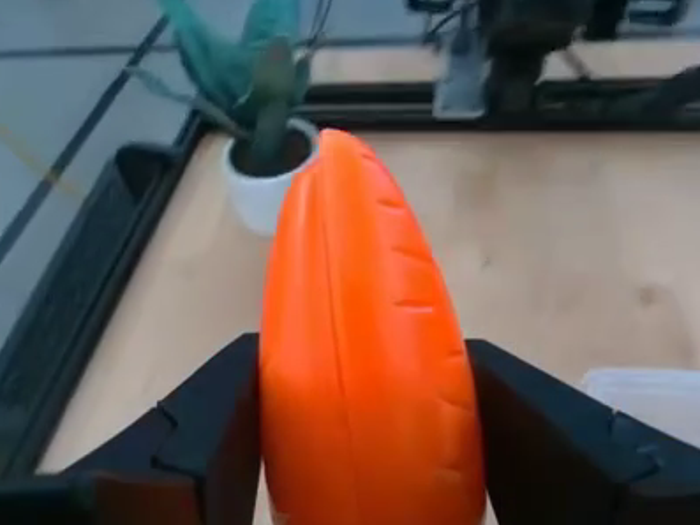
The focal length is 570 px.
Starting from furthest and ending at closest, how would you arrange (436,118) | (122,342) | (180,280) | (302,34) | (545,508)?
(436,118)
(180,280)
(122,342)
(302,34)
(545,508)

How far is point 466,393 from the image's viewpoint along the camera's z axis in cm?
8.9

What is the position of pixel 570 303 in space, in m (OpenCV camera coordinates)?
(0.183, 0.035, 0.482)

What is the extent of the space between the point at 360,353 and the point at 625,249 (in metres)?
0.492

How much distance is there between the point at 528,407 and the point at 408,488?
2.0 cm

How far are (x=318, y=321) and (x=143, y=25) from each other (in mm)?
3295

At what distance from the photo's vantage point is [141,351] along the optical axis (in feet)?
1.619

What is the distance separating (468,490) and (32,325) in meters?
0.545

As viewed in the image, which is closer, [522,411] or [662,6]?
[522,411]

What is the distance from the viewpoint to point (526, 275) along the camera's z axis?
1.662 feet

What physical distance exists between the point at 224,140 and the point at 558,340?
17.41 inches

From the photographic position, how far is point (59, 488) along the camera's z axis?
3.5 cm

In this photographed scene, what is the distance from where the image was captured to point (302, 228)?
97 millimetres

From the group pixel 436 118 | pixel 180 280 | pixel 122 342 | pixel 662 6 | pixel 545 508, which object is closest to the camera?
pixel 545 508

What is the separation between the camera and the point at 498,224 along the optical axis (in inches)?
21.58

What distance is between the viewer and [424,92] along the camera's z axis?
26.69 inches

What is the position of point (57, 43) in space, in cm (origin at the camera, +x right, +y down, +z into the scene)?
(-154.4, -115.7, 293.2)

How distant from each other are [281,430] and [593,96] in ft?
2.116

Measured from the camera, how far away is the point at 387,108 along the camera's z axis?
2.192 feet

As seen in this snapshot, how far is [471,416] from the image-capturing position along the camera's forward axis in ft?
0.290

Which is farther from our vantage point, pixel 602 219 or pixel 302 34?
pixel 602 219

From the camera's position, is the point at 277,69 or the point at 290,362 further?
the point at 277,69

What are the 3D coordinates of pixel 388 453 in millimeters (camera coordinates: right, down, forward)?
(5, 27, 81)
